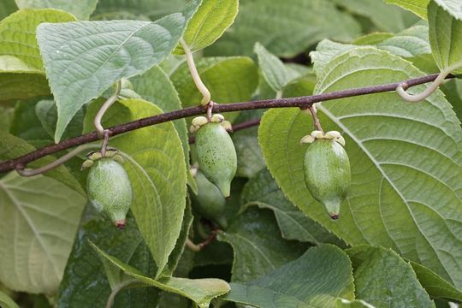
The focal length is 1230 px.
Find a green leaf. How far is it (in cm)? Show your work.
Position in the image: (151, 173)
Edges: (128, 99), (166, 263)
Span in pixels = √((166 − 128)² + (263 − 99)²) = 168 px
Physical span ≈ 5.8 cm
Depth = focal length × physical span / span in pixels = 1230 × 5.8 / 168 = 42.5 cm
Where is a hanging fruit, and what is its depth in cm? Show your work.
Position in the image: (327, 169)
Edges: (322, 132), (334, 218)
Span in pixels = √((334 − 322)² + (218 − 132)²) = 87 px
Physical span ≈ 2.8 cm
Depth = focal length × physical span / span in pixels = 1230 × 2.8 / 87 = 39.6 cm
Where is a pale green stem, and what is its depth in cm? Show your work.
Position in the image: (56, 162)
Edges: (22, 175), (94, 145)
Span in pixels = √((94 − 22)² + (175 − 145)²) = 78 px
Physical span ≈ 2.7 cm
Depth = focal length × physical span / span in pixels = 1230 × 2.7 / 78 = 42.6 cm
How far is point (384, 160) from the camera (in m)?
0.436
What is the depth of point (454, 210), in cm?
43.2
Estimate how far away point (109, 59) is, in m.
0.371
